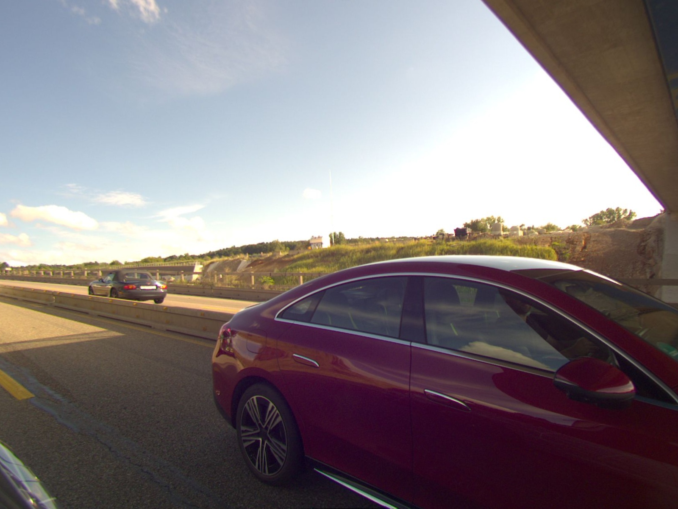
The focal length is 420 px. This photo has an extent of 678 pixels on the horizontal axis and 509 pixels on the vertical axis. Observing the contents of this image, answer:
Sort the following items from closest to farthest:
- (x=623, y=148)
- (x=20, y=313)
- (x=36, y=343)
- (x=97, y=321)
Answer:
1. (x=36, y=343)
2. (x=97, y=321)
3. (x=20, y=313)
4. (x=623, y=148)

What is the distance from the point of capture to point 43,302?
15.0 m

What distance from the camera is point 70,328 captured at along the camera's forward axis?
9.64 m

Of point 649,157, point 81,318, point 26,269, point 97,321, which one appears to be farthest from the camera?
point 26,269

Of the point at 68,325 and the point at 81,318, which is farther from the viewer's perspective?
the point at 81,318

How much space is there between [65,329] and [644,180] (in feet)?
101

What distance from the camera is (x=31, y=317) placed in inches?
466

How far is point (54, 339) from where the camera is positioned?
826 cm

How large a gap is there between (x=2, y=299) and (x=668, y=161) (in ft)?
107

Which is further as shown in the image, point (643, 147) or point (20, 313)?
point (643, 147)

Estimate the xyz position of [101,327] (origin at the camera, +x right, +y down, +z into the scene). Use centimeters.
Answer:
(-527, 158, 955)

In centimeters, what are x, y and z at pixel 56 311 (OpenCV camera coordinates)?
(-854, 169, 1300)

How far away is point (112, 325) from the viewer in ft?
31.8

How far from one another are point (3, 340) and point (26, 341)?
51 cm

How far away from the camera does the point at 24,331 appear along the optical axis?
30.1 feet

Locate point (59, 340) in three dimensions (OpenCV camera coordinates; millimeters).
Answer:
(-5262, 1579, 8093)

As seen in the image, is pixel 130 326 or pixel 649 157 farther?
pixel 649 157

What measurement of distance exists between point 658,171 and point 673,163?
6.55 ft

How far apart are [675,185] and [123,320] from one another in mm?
33576

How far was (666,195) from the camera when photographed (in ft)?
104

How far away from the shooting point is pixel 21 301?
658 inches

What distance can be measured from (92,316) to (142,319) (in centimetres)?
291

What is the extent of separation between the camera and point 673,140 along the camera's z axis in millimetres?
18167
